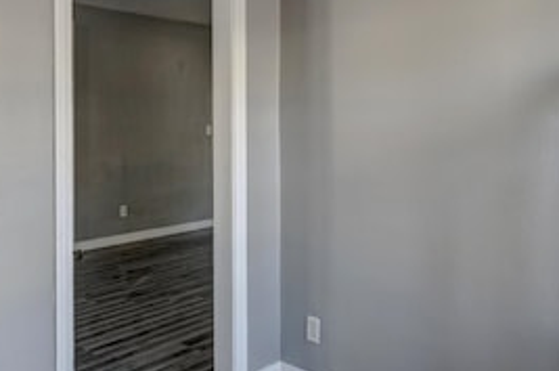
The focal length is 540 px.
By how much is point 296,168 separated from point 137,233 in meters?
4.01

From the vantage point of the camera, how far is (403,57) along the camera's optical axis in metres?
2.27

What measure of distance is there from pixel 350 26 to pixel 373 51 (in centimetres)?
18

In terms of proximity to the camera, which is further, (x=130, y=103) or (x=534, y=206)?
(x=130, y=103)

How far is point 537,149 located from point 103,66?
4.85 metres

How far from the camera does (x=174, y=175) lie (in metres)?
6.64

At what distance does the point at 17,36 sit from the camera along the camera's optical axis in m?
1.83

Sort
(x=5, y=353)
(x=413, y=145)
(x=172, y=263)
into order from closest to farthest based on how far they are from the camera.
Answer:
(x=5, y=353), (x=413, y=145), (x=172, y=263)

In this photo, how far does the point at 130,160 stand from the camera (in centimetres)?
618

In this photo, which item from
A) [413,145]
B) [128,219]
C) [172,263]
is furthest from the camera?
[128,219]

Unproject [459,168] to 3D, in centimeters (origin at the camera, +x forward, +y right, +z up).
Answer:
(216, 73, 8)

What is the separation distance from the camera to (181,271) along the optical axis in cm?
499

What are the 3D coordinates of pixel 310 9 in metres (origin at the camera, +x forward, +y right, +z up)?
(2.58, 0.16, 0.87)

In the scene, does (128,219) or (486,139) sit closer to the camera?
(486,139)

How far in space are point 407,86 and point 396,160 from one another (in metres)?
0.32

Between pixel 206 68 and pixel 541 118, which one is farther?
pixel 206 68

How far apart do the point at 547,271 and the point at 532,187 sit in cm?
30

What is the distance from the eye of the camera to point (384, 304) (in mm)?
2472

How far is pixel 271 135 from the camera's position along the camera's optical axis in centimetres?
275

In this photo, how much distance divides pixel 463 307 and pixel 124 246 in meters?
4.51

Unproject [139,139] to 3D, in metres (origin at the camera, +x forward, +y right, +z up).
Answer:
(6.23, -1.58, 0.56)

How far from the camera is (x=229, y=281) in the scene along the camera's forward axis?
267cm

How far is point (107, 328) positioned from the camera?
3.64 meters
